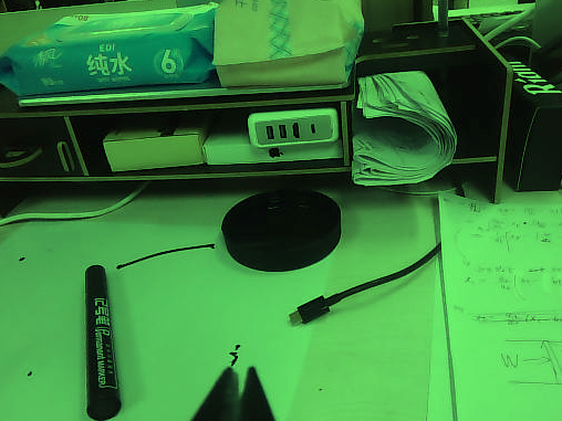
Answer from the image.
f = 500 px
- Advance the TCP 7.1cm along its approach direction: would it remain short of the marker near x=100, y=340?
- Yes.
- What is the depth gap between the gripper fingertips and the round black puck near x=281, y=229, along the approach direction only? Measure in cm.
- The round black puck near x=281, y=229 is 27.2cm ahead.
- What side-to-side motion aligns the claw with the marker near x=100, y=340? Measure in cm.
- Maybe 11.4cm left.
